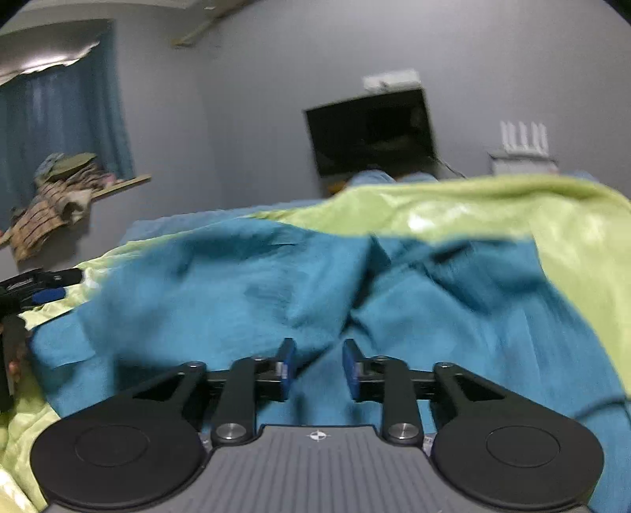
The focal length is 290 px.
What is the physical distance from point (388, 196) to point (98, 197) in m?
2.102

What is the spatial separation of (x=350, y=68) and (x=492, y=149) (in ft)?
3.478

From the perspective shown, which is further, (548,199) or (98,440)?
(548,199)

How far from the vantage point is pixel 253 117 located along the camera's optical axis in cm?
210.7

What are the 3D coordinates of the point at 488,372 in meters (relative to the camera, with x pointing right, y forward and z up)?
(0.106, 0.151, -0.061)

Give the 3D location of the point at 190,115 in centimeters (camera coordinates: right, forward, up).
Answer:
(-117.7, 222.4, 148.0)

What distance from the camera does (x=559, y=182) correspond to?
1.261ft

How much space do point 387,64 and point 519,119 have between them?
0.894 metres

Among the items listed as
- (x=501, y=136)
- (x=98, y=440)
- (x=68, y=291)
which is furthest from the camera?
(x=501, y=136)

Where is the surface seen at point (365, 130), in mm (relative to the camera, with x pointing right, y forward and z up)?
(294, 1609, 882)

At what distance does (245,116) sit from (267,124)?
262mm

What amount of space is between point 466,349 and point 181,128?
2754 mm

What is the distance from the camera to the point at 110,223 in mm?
1745

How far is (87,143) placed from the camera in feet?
5.390

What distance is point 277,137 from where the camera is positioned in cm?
208.3

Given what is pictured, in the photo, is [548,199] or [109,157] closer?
[548,199]

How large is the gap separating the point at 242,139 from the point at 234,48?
879 millimetres

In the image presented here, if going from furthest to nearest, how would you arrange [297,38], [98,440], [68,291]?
[297,38], [68,291], [98,440]

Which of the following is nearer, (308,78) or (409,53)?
(409,53)

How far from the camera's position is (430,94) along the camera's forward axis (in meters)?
1.435

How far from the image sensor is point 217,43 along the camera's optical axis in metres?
1.933

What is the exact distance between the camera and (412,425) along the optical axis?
2.28 inches

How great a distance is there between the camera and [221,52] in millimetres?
1953
